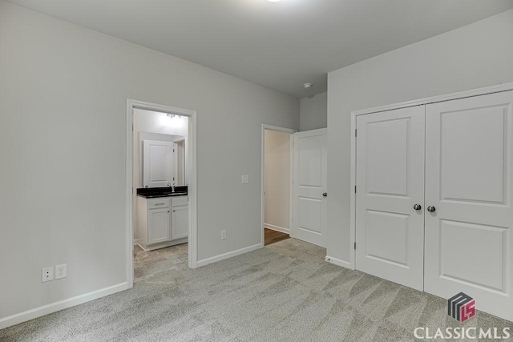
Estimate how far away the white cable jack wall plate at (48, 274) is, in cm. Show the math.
Edge pixels: (47, 267), (47, 281)
Actual size ≈ 12.5 cm
Size in the image = 281 - 267 = 14 px
Focal length ≈ 240 px
Distance from the camera = focal length × actual size / size in the image = 240 × 12.5 / 14 = 214.3 cm
